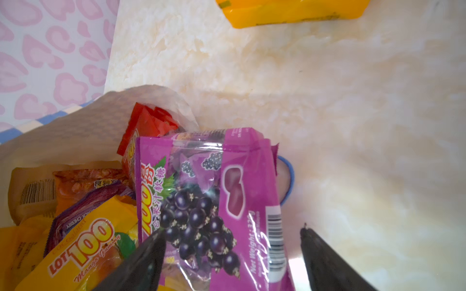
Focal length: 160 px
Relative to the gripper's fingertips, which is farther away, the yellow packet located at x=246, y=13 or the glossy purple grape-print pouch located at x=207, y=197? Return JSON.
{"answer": "yellow packet"}

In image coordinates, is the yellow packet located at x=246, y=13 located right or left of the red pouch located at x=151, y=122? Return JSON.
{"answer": "right"}

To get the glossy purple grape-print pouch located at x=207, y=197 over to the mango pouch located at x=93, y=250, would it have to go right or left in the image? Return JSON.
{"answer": "left"}

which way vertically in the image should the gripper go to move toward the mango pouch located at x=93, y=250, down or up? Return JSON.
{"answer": "down"}

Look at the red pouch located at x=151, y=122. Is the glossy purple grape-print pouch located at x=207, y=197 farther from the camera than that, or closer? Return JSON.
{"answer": "closer"}

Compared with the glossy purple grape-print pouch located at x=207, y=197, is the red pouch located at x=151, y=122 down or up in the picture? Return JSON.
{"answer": "up"}

